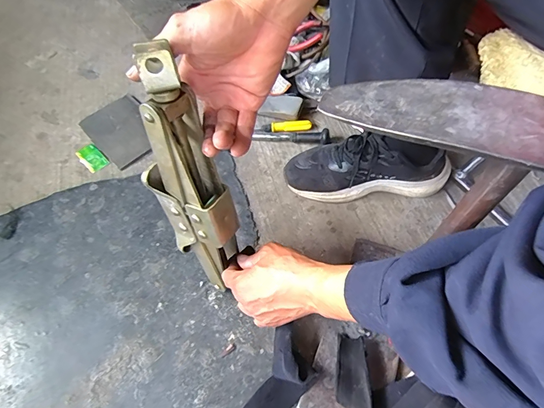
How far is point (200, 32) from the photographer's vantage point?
0.306 m

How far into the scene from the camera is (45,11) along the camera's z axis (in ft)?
2.739

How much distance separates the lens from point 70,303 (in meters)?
0.501

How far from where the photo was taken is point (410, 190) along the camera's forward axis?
0.562 meters

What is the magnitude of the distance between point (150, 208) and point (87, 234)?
0.095 meters

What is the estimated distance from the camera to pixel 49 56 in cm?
77.7

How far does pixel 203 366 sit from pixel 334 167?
1.074 feet

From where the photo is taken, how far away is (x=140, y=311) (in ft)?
1.613

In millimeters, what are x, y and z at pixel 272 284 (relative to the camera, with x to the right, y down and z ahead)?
(1, 87, 387)

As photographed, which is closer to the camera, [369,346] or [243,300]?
[243,300]

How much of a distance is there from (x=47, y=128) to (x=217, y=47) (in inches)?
20.19

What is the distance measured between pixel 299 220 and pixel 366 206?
0.108m

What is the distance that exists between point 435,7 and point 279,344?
0.427 metres

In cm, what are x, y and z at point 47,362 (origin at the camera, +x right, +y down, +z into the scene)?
(-27.6, 19.6, 45.9)

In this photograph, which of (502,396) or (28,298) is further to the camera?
(28,298)

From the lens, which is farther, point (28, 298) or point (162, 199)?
point (28, 298)

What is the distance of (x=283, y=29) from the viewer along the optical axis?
1.050 feet

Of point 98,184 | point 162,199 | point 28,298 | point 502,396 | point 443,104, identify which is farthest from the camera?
point 98,184

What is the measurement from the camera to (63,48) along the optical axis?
0.781m

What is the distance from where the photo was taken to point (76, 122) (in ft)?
2.279

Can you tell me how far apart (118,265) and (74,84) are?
0.416 meters

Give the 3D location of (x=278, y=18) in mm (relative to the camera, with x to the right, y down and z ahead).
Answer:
(6, -156, 314)

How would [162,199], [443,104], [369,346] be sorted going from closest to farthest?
[443,104], [162,199], [369,346]
